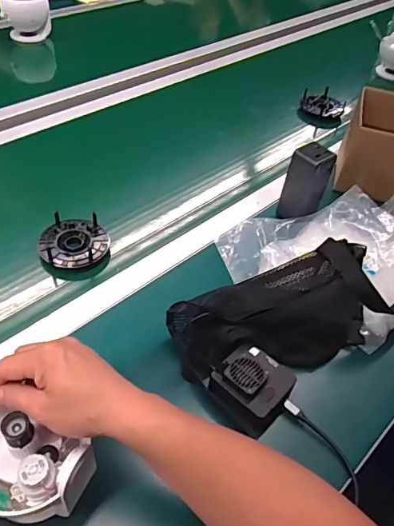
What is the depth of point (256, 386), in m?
0.51
